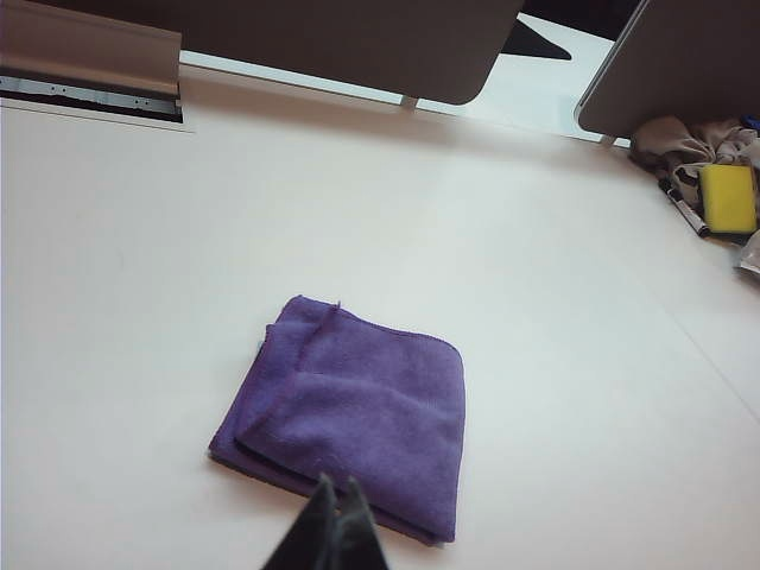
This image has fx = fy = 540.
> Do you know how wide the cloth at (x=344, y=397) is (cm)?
14.9
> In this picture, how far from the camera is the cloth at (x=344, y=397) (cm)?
34.1
